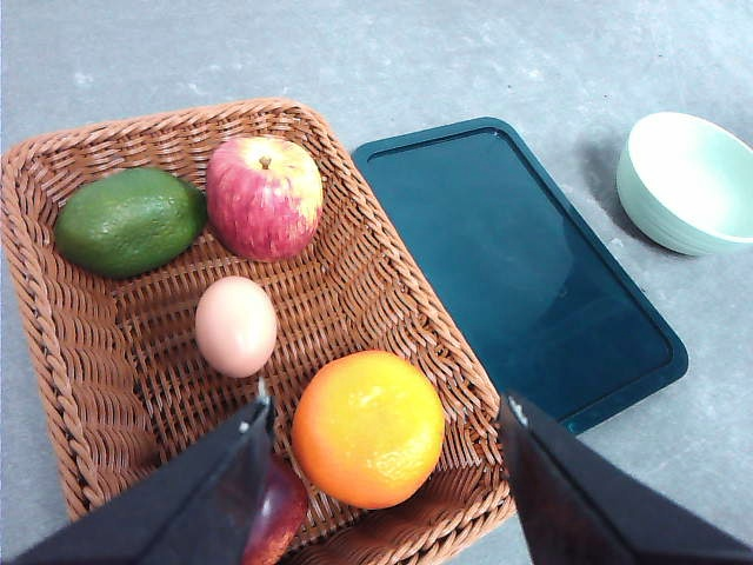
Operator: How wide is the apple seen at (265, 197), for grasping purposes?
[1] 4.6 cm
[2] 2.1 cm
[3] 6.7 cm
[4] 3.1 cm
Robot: 3
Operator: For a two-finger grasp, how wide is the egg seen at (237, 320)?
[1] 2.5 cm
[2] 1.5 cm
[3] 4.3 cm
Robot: 3
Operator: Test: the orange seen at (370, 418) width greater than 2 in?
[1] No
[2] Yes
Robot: 2
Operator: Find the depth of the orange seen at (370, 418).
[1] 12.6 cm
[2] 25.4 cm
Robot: 2
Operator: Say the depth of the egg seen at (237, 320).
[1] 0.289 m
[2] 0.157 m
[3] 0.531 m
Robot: 1
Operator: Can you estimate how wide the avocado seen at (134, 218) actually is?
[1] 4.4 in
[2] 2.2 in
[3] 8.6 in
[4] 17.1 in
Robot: 2
